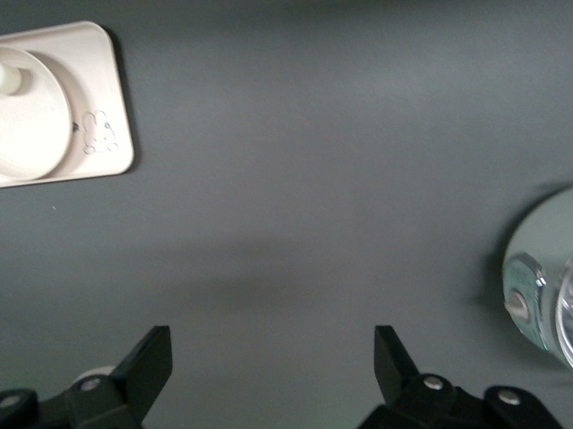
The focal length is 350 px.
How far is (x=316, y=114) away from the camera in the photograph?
49.9cm

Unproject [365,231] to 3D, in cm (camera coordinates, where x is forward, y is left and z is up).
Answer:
(52.5, -11.6, -2.3)

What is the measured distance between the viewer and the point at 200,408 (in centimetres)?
63.0

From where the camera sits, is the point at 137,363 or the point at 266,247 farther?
the point at 266,247

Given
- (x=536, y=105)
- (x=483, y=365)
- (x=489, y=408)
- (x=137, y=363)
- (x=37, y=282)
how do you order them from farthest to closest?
(x=37, y=282)
(x=483, y=365)
(x=536, y=105)
(x=137, y=363)
(x=489, y=408)

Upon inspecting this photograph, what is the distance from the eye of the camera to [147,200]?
0.558 metres

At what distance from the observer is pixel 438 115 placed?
0.479 m

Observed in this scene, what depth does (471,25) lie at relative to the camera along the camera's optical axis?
0.451 meters

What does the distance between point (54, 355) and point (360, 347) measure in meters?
0.564

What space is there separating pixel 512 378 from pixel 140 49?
770mm

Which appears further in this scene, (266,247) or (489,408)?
(266,247)

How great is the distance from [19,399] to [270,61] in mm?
480

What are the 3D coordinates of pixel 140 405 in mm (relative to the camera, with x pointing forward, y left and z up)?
(123, 53, -68)

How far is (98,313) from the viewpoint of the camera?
0.613 meters

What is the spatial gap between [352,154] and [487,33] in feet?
0.763

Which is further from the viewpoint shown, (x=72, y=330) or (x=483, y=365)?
(x=72, y=330)

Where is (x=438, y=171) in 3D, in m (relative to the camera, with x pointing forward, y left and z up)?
(0.494, -0.214, 0.064)

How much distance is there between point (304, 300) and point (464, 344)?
0.857 feet

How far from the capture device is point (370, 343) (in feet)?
1.846

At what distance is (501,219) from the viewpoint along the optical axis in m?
0.498

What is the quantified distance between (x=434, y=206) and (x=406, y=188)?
50 mm

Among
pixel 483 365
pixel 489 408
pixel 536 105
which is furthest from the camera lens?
pixel 483 365

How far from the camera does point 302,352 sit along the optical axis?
22.88 inches
